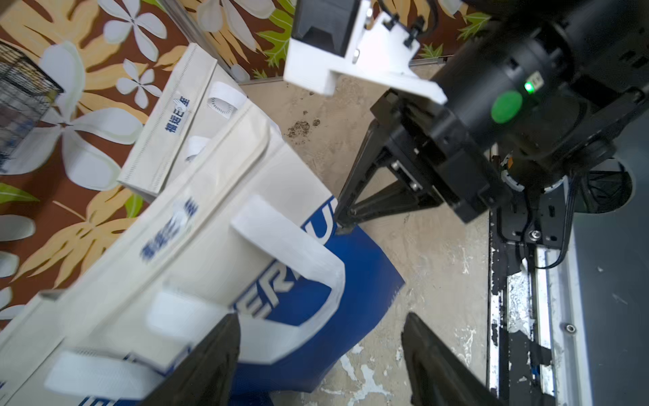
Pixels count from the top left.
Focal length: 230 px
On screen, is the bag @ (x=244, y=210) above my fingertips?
yes

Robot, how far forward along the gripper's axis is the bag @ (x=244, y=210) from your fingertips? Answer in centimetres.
6.8

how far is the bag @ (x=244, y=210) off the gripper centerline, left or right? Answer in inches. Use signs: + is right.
-2.0

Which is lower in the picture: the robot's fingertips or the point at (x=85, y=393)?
the point at (x=85, y=393)

